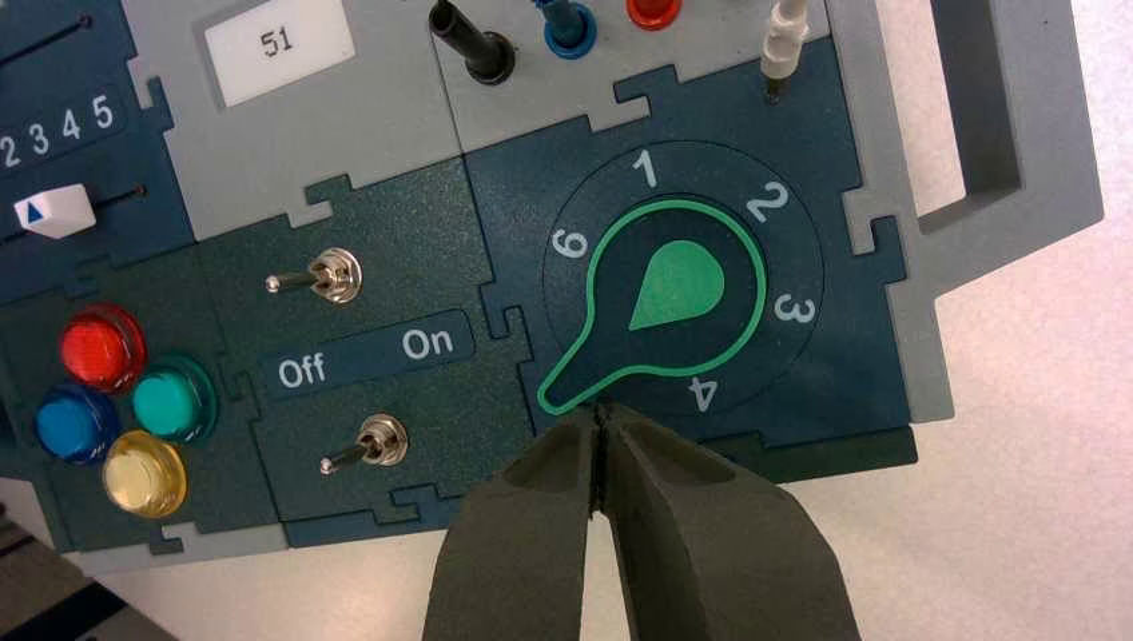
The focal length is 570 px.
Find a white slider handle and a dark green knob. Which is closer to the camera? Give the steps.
White slider handle: at (55, 211), depth ≈ 18.2 cm
Dark green knob: at (679, 289), depth ≈ 13.3 cm
Comparison: 13.3 < 18.2
Answer: dark green knob
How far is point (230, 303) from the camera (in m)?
0.19
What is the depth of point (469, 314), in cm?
16.9
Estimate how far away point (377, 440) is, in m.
0.18
